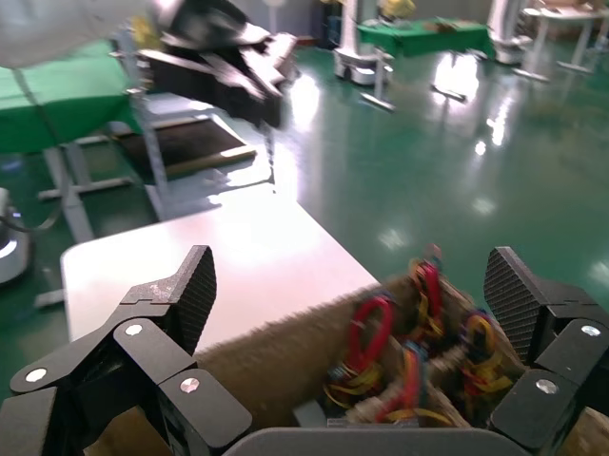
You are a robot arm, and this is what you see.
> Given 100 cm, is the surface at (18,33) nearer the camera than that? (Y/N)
Y
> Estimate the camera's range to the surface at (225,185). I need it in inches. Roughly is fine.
69 in.
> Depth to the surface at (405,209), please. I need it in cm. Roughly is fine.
Roughly 205 cm.
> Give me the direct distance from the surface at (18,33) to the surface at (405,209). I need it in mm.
About 1784 mm.
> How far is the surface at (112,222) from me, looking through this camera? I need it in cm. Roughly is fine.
About 217 cm from the camera.
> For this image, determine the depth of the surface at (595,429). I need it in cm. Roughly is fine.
I'd say 33 cm.
